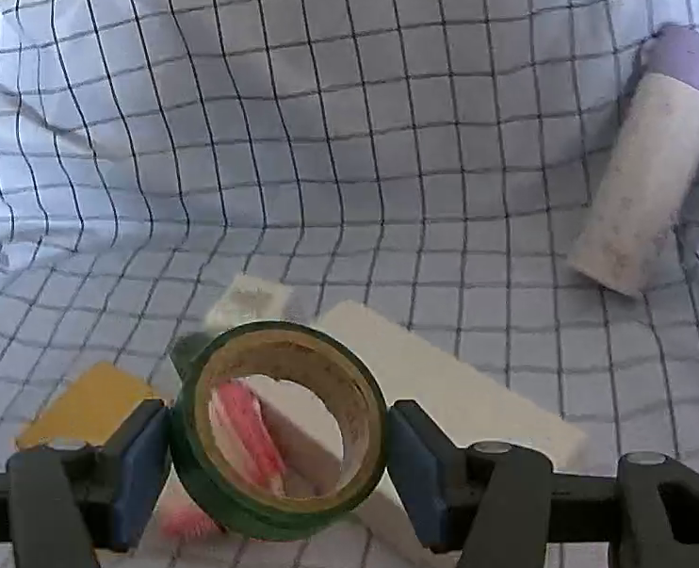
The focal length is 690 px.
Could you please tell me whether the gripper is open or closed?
Partly open, around a tape roll
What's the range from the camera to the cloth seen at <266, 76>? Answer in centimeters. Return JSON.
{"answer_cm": 53.0}
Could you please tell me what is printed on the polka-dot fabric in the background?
It's a grid pattern, not polka dots
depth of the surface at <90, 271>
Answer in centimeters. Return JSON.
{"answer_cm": 57.3}
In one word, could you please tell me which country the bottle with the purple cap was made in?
Unknown
